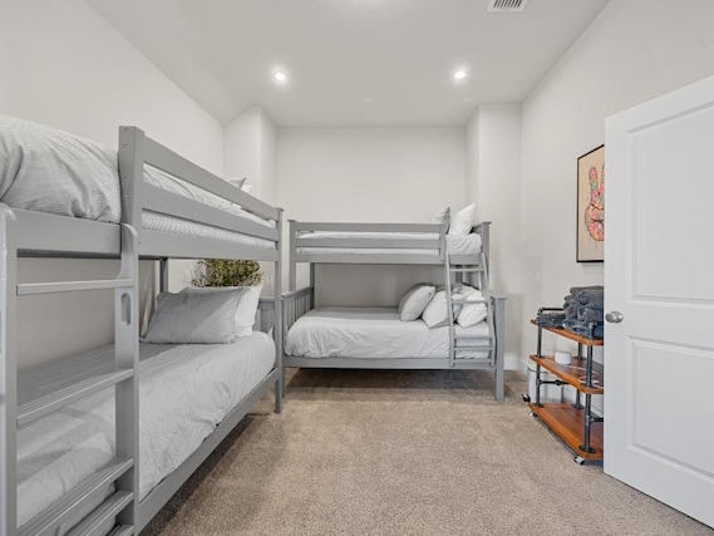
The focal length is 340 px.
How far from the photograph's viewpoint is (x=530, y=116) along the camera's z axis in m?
3.35

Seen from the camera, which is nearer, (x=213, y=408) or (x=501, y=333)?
(x=213, y=408)

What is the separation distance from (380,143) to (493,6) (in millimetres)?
2059

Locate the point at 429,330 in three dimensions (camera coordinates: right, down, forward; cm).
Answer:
(62, 53, 287)

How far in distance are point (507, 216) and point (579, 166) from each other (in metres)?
1.05

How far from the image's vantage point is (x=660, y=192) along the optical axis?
1605mm

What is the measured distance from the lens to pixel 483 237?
311cm

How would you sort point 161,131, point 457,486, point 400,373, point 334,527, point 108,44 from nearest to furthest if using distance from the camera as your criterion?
point 334,527, point 457,486, point 108,44, point 161,131, point 400,373

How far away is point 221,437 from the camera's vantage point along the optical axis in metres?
1.69

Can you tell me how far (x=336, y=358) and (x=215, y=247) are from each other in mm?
1543

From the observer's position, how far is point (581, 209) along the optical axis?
2.49 metres

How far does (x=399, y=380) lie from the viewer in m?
3.21

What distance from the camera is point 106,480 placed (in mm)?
943

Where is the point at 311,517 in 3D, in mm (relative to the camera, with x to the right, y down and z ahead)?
(-196, 1097, 1496)

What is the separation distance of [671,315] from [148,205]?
2286 mm

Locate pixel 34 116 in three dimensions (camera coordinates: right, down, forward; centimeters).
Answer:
(-170, -80, 183)

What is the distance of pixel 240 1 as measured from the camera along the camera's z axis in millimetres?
2257

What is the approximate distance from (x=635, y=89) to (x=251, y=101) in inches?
128

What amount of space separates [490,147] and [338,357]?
8.72ft

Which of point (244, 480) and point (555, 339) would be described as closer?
point (244, 480)

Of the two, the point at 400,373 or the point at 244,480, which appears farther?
the point at 400,373

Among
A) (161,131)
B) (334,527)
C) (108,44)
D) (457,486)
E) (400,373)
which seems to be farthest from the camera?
(400,373)

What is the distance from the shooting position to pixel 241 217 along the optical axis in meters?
2.04
